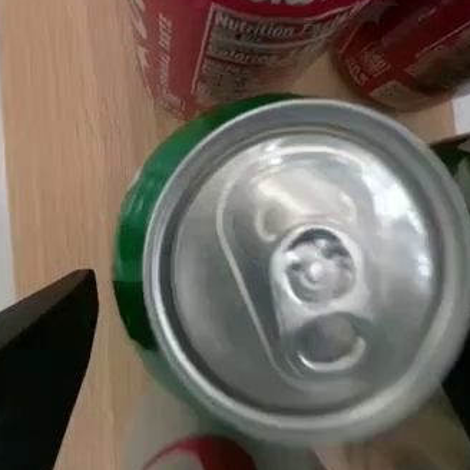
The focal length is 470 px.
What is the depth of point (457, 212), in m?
0.07
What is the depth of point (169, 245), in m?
0.08
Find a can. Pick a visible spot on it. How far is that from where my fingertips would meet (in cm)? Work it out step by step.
Where the fingertips would meet: at (255, 298), depth: about 10.9 cm
Can: at (295, 258), depth: about 7.3 cm
Ahead = object depth - fingertip depth = 7.3 - 10.9 = -3.6 cm
Right of the fingertips: about 0.3 cm
Down from the fingertips: about -1.2 cm
Total distance = sqrt(ahead^2 + right^2 + down^2) = sqrt((-3.6)^2 + 0.3^2 + (-1.2)^2) = 3.8 cm
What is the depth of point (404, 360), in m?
0.07
